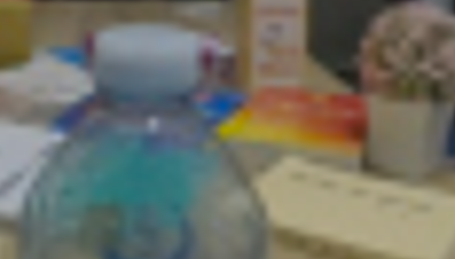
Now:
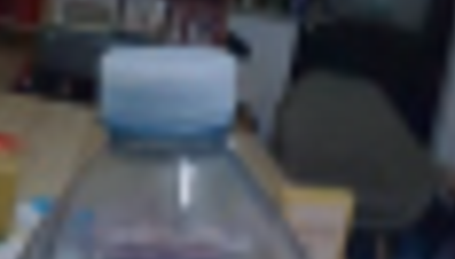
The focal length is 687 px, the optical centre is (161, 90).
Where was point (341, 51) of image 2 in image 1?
out of view
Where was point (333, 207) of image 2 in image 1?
out of view
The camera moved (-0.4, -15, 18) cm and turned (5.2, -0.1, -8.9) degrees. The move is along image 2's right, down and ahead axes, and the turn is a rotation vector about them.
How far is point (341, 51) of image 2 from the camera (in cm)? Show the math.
Same point in image 1: out of view, so can't triangulate
Estimated depth ≈ 340.6 cm
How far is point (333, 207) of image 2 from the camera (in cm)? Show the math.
Same point in image 1: out of view, so can't triangulate
Estimated depth ≈ 75.3 cm
